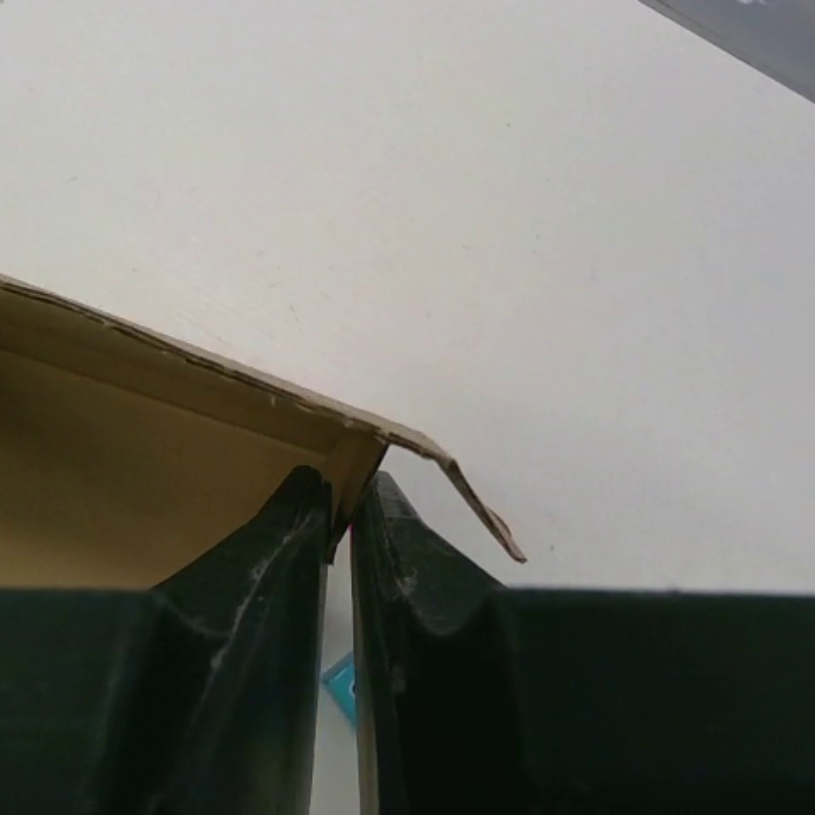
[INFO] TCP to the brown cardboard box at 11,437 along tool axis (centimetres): 6.2
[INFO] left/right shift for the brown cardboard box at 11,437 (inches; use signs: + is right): -4.7
